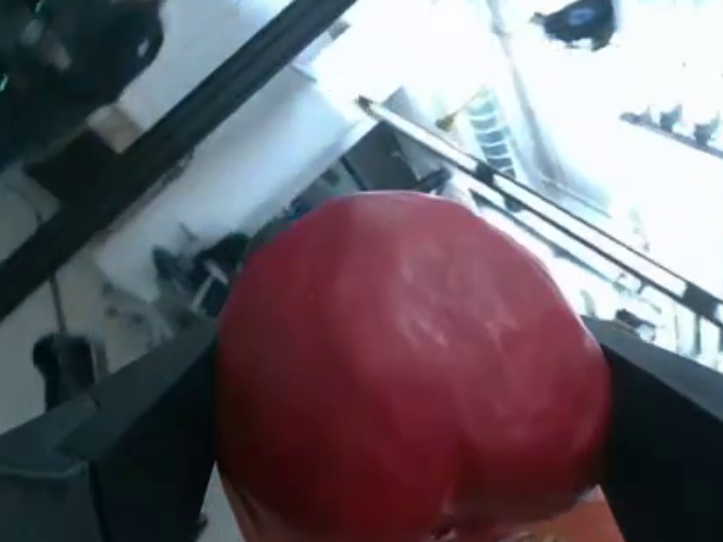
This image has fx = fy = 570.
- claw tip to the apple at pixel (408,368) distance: 1.3 inches.
